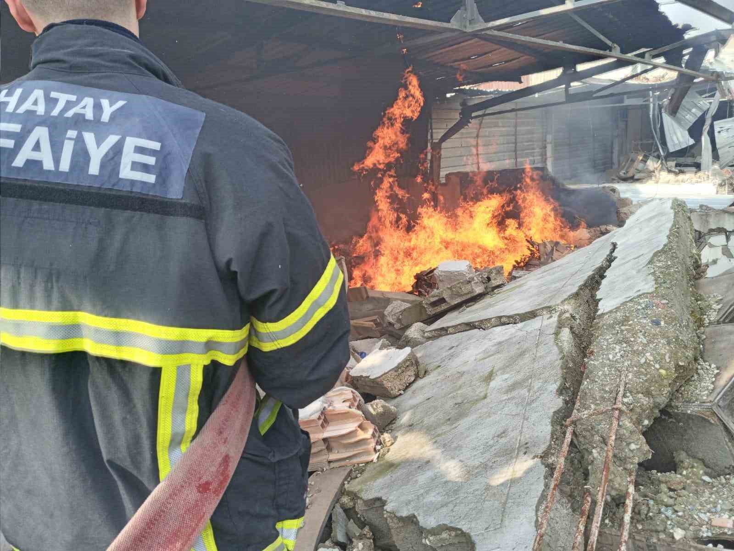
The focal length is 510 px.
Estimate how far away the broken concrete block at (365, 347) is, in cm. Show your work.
Endpoints: (349, 343), (381, 338)
Physical size ≈ 33.2 cm
Size in the image = √((381 − 349)² + (343 − 338)²) = 32 px
Distance = focal length × physical size / size in the image = 510 × 33.2 / 32 = 529.1 cm
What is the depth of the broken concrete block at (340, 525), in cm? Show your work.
Endpoints: (337, 504), (340, 545)
Physical size ≈ 20.6 cm
Size in the image = √((340 − 337)² + (545 − 504)²) = 41 px
Distance = focal length × physical size / size in the image = 510 × 20.6 / 41 = 256.2 cm
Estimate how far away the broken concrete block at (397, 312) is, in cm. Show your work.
Endpoints: (404, 301), (395, 328)
Physical size ≈ 31.0 cm
Size in the image = √((404 − 395)² + (328 − 301)²) = 28 px
Distance = focal length × physical size / size in the image = 510 × 31.0 / 28 = 564.6 cm
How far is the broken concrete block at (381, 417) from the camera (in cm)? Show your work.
Endpoints: (366, 402), (390, 425)
Physical size ≈ 21.0 cm
Size in the image = √((390 − 366)² + (425 − 402)²) = 33 px
Distance = focal length × physical size / size in the image = 510 × 21.0 / 33 = 324.5 cm
